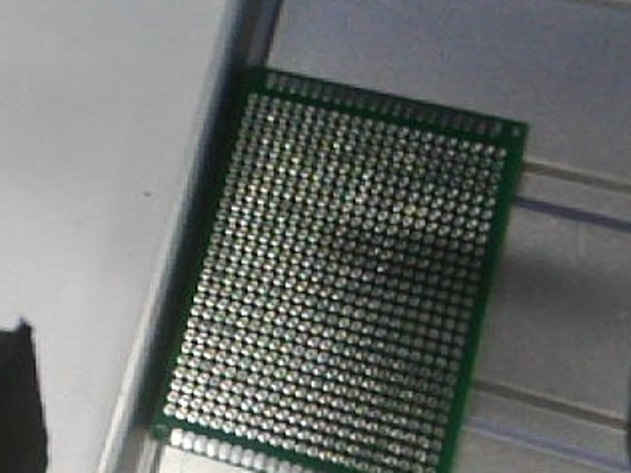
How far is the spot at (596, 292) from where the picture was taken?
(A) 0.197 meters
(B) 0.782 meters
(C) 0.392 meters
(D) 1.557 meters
A
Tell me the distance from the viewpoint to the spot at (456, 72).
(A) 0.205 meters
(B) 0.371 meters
A
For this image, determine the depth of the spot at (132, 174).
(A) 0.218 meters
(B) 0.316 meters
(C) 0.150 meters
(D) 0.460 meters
A
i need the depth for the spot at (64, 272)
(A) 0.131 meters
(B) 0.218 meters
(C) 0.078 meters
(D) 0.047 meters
B
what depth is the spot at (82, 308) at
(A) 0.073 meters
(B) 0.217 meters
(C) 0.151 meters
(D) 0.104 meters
B
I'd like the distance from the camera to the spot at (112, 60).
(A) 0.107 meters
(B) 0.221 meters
B
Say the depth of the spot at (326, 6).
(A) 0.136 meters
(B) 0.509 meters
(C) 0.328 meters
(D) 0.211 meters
D
